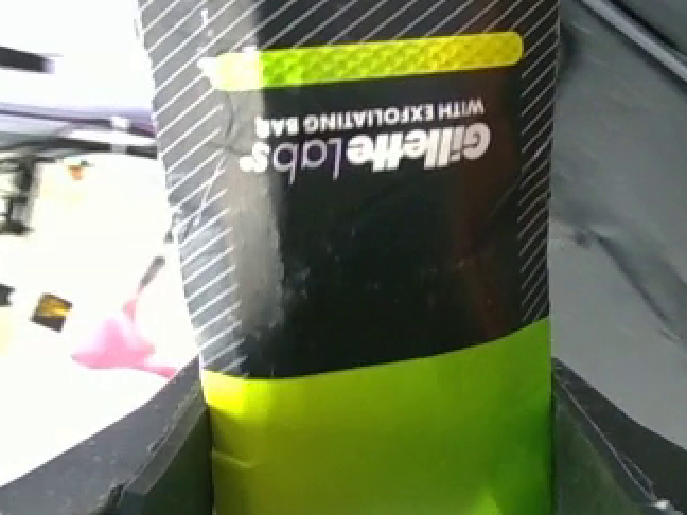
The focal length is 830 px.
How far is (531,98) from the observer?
106 millimetres

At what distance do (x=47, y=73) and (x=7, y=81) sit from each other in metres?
0.039

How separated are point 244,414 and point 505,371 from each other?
36 mm

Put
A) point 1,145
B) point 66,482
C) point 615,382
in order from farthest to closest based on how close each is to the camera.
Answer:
point 1,145 > point 615,382 > point 66,482

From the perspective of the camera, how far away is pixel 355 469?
11.2cm

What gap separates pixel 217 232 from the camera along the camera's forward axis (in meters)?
0.105

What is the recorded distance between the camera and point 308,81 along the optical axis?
99mm

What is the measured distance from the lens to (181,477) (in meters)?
0.096

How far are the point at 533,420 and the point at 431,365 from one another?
0.019 m

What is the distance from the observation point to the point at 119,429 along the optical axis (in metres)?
0.105

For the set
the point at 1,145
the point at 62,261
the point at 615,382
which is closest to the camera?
the point at 615,382

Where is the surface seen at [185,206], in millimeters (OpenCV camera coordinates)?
(-20, -6, 106)

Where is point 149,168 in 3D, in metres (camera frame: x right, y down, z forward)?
(-0.168, -0.078, 0.738)

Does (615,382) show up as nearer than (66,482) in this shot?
No

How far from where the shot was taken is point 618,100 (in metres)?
0.295

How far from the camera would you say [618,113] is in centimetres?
29.5

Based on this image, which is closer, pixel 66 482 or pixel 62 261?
pixel 66 482

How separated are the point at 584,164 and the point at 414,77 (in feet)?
0.734

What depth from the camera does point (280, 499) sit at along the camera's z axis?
11.2cm

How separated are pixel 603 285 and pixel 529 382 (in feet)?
0.622

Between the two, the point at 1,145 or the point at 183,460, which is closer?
the point at 183,460

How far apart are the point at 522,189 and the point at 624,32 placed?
0.225m

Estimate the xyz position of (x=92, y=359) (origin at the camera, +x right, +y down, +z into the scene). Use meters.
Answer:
(-0.204, 0.083, 0.692)
